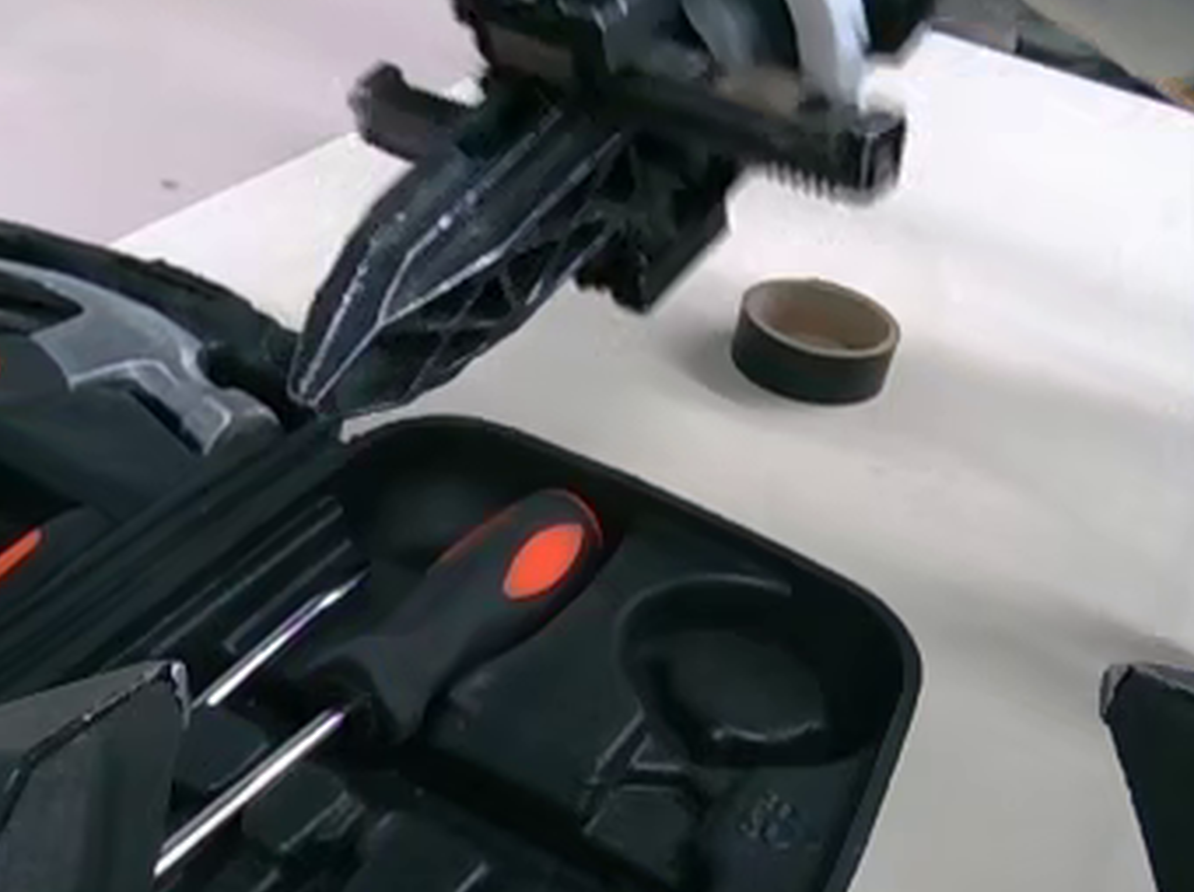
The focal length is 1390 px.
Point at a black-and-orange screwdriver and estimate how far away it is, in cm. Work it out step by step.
Position in the image: (512, 575)
Edges: (337, 649), (412, 737)
Size in the image = √((412 - 337)² + (737 - 649)²) = 116 px
True size ≈ 2.1 cm
Distance = focal length · true size / size in the image = 1390 · 2.1 / 116 = 25.2 cm
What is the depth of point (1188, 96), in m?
0.28
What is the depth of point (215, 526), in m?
0.27
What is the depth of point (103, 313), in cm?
31.2
